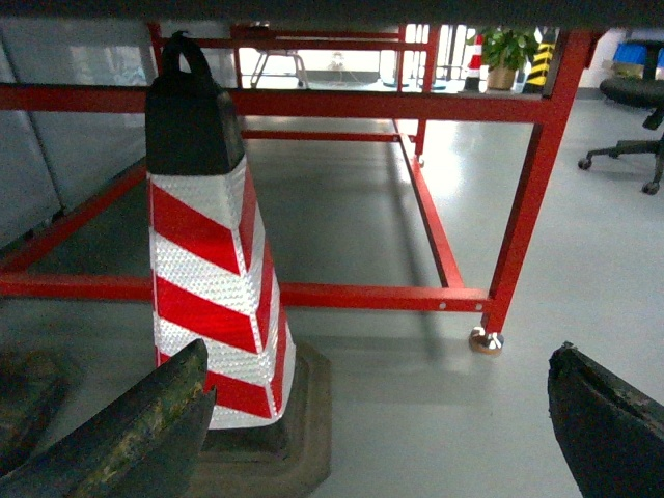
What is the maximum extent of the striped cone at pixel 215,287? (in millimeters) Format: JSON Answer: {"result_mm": 529}
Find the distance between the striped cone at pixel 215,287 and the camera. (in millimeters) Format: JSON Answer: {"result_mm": 575}
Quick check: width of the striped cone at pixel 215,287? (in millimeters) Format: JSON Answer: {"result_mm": 164}
